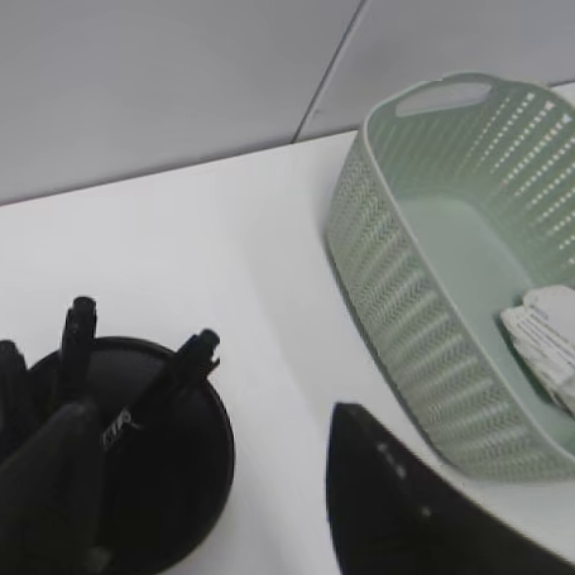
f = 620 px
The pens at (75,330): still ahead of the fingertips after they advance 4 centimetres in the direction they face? yes
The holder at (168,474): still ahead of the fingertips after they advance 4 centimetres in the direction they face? yes
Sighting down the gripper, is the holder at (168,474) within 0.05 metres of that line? no
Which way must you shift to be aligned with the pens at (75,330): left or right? left
